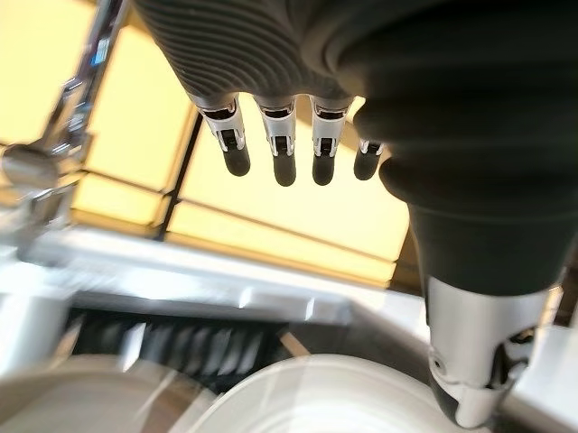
Give me the range from the camera to the spot at (x=230, y=160).
(A) 162 millimeters (B) 248 millimeters
(A) 162 millimeters
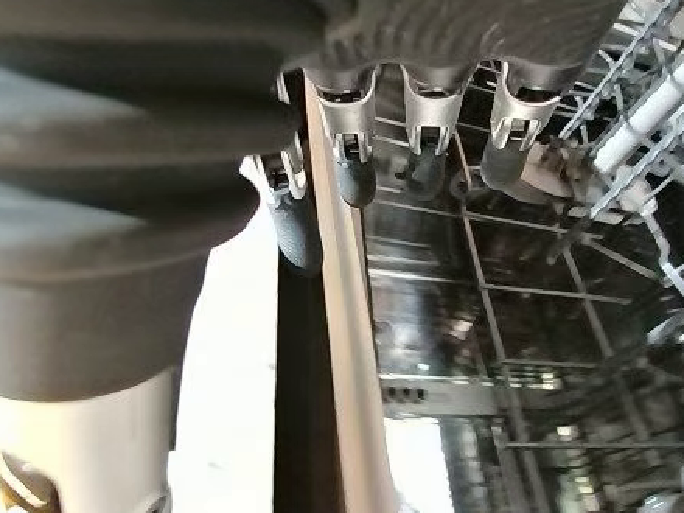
Give me the range from the camera to the spot at (x=66, y=232).
(A) 25 millimeters (B) 52 millimeters (C) 12 millimeters
(B) 52 millimeters
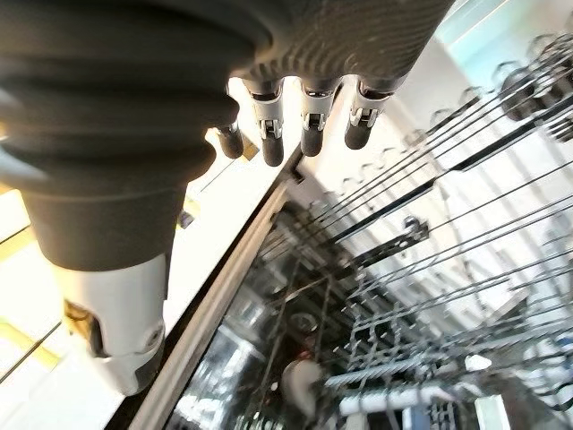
Give me the range from the camera to the spot at (x=254, y=49).
(A) 31 millimeters (B) 61 millimeters
(B) 61 millimeters
